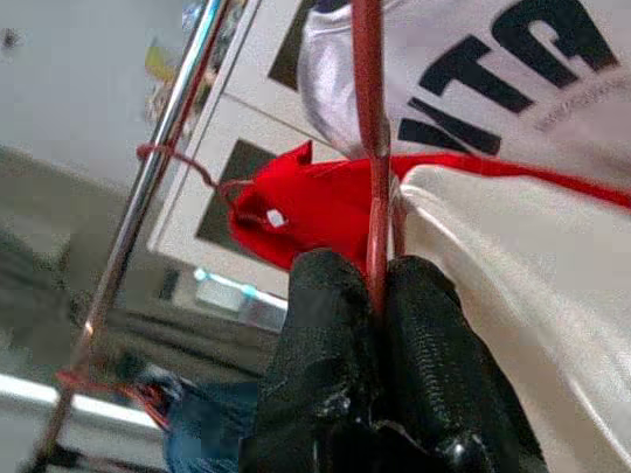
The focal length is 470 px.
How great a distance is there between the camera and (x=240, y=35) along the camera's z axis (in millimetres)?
775

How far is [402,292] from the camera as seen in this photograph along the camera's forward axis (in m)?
0.078

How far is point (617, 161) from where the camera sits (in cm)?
41.3

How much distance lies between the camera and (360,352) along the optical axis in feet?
0.204

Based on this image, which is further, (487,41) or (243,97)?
(243,97)

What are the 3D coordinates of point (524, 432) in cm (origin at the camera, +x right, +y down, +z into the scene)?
(2.6, 2.5, 5.8)

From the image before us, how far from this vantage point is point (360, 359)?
0.061m

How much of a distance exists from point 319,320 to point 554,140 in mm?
424

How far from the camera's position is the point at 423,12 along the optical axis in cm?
34.3

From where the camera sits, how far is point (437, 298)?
0.242 ft

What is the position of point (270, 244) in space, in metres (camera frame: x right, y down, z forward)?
(-0.046, 0.008, 0.480)

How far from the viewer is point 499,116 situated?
41.1 centimetres

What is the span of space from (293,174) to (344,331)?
12.48 inches

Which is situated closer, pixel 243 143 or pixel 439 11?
pixel 439 11

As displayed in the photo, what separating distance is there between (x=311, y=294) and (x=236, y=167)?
32.79 inches

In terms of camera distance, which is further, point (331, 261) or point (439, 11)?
point (439, 11)

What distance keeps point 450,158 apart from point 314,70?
15.6cm

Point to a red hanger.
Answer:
[368, 129]
